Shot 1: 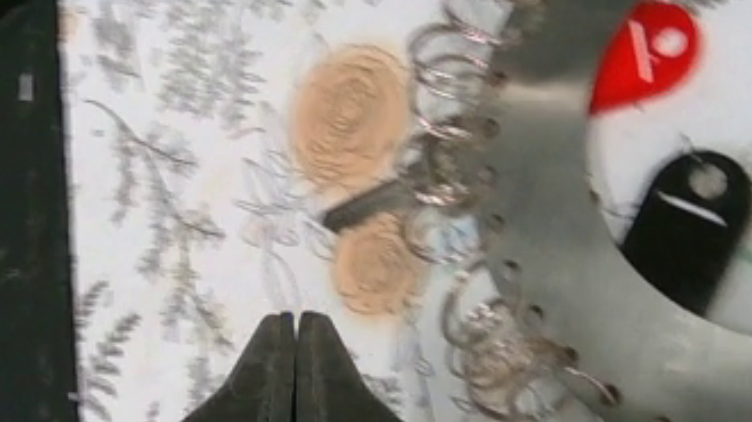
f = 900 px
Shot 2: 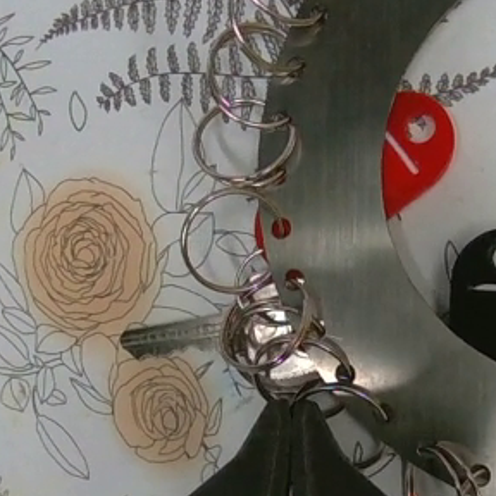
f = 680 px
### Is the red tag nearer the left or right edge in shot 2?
right

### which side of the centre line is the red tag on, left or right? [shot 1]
right

